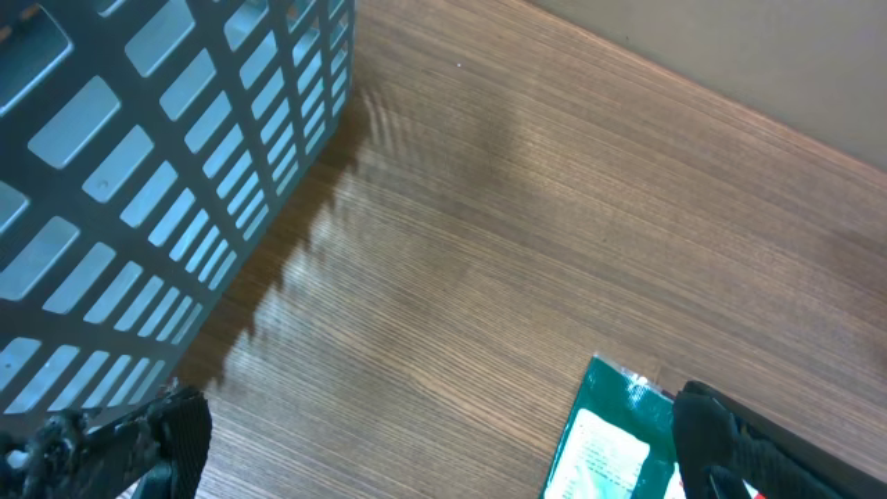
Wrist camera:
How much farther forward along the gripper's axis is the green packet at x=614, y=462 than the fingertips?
13.7 cm
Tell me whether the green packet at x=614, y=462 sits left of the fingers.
No
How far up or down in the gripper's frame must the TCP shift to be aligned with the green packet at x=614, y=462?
Down: 18.7 cm
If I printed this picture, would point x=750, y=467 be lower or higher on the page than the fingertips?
Lower
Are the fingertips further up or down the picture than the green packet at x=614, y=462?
Up
